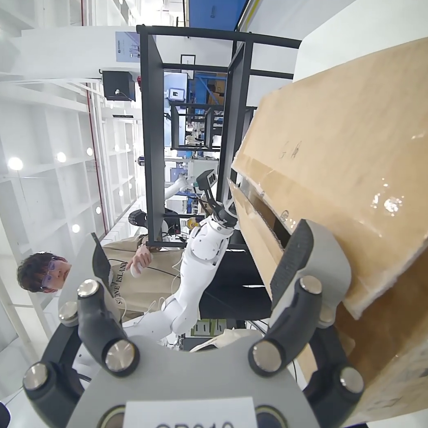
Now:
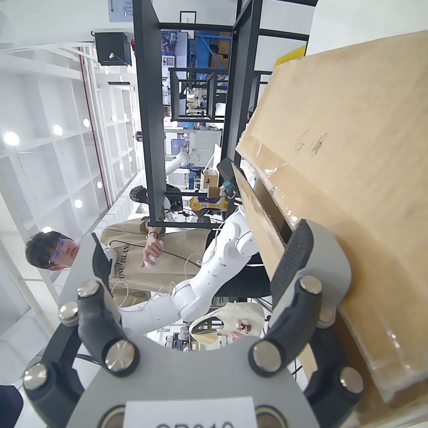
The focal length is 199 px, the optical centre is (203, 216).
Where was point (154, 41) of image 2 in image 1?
[157, 78]
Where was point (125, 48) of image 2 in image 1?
[130, 85]
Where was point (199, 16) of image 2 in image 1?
[197, 59]
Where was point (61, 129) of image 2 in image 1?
[65, 156]
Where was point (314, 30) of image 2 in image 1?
[297, 68]
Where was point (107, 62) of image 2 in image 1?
[112, 98]
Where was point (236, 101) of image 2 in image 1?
[231, 130]
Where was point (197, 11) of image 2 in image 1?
[196, 55]
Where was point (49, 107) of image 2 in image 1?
[55, 136]
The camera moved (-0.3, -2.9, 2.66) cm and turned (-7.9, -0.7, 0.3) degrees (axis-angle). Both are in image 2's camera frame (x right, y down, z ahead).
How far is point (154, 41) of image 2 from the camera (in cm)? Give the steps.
Same point in image 1: (157, 78)
Lens distortion: too large to triangulate
Depth ~ 63.0 cm
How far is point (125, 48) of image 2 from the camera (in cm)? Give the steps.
Same point in image 1: (130, 85)
Lens distortion: too large to triangulate
Depth ~ 274.1 cm
